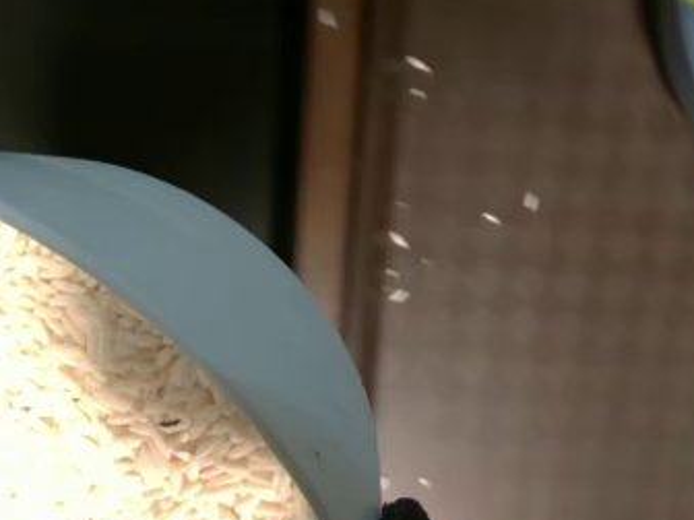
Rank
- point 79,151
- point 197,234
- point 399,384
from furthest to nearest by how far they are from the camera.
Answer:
point 399,384
point 79,151
point 197,234

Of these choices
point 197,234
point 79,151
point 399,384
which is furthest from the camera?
point 399,384

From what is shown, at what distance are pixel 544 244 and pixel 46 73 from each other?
187 mm

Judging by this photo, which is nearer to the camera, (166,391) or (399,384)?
(166,391)

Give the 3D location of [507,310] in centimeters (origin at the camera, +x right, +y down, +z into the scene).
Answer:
(6.2, 2.0, 25.8)

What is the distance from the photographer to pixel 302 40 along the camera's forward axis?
0.237 metres

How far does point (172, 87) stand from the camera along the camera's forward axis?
23.6cm

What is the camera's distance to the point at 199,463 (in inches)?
4.83

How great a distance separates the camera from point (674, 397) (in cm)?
26.8

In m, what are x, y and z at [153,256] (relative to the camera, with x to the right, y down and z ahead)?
(-0.025, 0.000, 0.087)

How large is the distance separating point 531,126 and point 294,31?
0.301 feet

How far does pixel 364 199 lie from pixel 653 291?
0.395 feet

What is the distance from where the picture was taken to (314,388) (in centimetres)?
9.5

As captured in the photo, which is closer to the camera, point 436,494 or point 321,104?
point 321,104

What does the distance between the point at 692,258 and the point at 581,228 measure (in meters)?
0.048

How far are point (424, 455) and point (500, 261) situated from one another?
0.271 feet

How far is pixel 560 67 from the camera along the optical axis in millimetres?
246

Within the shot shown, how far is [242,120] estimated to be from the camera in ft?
0.786

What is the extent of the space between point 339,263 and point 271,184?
0.038 meters

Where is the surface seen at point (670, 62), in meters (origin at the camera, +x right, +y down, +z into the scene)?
(0.116, -0.070, 0.240)

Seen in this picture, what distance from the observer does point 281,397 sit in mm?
84

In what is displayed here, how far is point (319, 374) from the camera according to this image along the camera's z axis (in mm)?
101

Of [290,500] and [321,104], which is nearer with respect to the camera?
[290,500]
